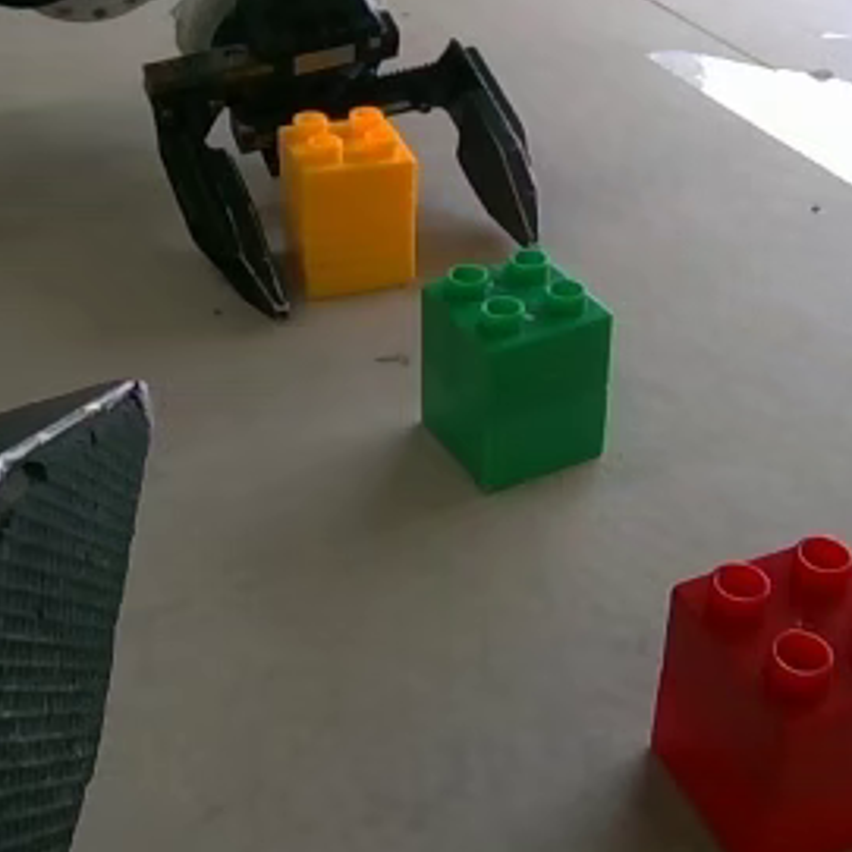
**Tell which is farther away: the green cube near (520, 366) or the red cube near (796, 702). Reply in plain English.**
Comparing the red cube near (796, 702) and the green cube near (520, 366), the more distant object is the green cube.

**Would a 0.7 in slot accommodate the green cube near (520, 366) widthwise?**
Nope

